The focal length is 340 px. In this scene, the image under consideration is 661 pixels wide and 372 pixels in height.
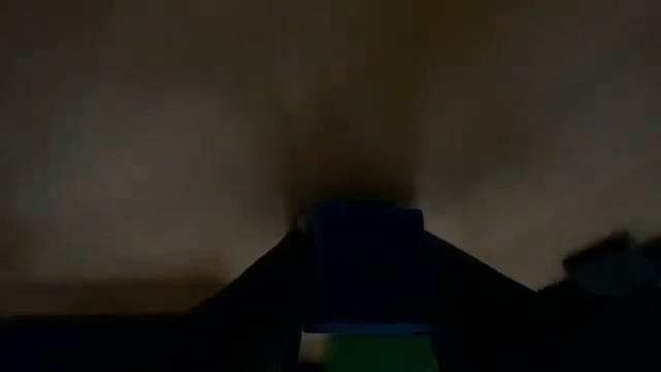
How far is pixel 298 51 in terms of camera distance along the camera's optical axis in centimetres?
6.6

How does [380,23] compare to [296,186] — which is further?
[296,186]

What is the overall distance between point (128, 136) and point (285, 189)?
0.132 feet

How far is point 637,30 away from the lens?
0.069m

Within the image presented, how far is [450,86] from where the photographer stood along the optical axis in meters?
0.075

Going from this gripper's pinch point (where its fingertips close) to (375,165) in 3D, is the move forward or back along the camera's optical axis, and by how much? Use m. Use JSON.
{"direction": "back", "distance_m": 0.019}

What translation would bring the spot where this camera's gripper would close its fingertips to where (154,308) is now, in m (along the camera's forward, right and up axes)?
(0.012, -0.075, -0.025)

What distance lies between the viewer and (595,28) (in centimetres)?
6.8

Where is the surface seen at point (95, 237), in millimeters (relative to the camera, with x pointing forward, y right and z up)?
(103, -73, -15)

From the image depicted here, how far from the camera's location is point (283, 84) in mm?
71

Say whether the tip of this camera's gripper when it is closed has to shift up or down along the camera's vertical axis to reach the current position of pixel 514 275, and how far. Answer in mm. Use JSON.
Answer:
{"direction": "down", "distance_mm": 20}

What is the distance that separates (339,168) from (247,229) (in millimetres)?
38

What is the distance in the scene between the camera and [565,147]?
0.093 m

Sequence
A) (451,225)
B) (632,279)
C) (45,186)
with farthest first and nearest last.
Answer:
(632,279)
(451,225)
(45,186)

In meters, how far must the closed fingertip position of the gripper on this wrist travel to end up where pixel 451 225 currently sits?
0.033

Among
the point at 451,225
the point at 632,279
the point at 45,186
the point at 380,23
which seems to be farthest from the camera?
the point at 632,279

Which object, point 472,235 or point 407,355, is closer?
point 472,235

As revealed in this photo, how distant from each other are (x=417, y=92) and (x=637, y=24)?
4.6cm

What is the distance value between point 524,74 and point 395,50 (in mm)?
31

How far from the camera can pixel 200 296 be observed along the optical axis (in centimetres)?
13.0

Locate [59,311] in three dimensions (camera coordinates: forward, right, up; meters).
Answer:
(0.118, -0.098, -0.044)

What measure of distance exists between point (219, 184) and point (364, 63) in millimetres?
50

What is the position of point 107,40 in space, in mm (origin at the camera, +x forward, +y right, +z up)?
(61, -41, 27)

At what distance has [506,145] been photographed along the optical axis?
0.090 meters

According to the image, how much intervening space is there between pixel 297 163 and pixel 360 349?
0.375 ft

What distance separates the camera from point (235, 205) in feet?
0.321
